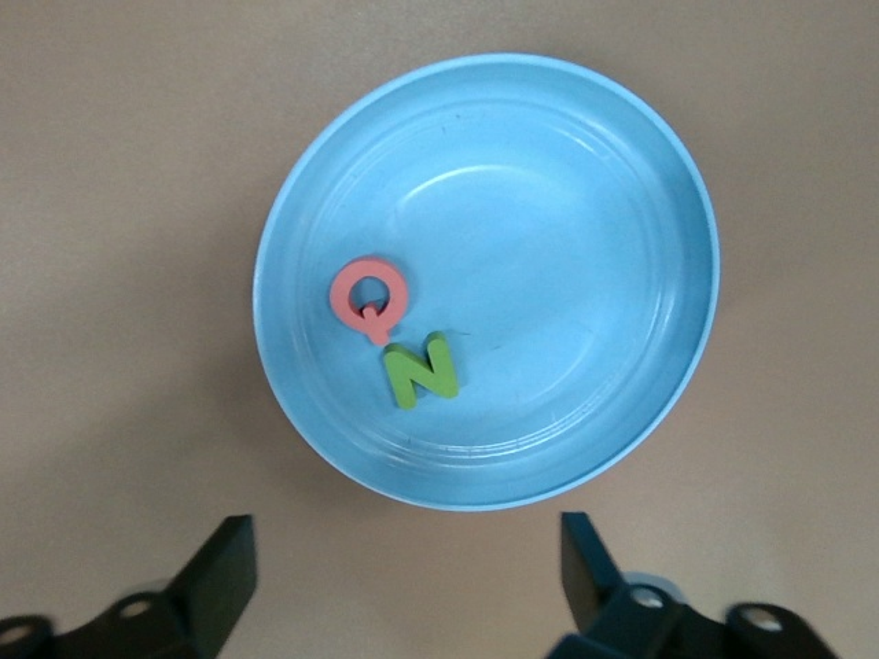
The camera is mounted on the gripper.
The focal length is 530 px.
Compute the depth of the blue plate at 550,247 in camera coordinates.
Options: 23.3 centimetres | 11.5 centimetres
23.3 centimetres
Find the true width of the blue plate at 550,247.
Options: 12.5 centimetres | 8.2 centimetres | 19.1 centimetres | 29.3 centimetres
19.1 centimetres
